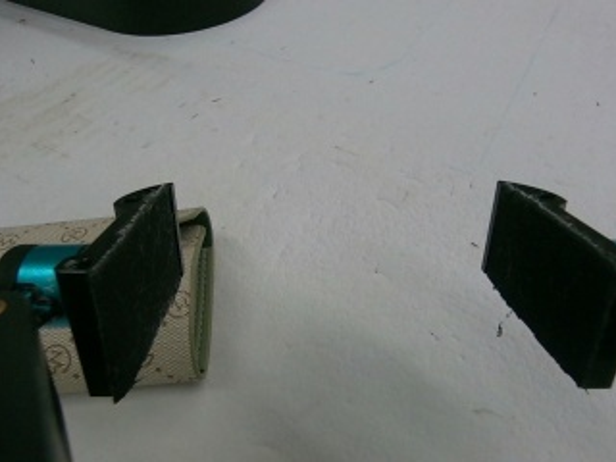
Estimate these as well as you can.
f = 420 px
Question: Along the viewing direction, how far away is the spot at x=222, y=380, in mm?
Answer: 132 mm

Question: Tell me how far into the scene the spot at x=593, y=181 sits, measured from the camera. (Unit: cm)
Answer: 18.3 cm

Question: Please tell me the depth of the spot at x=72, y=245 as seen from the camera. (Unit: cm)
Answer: 8.1 cm

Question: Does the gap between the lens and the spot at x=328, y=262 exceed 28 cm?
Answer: no

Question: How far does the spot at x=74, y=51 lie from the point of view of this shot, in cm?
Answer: 29.2 cm

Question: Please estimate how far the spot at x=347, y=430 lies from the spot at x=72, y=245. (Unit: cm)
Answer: 8.9 cm

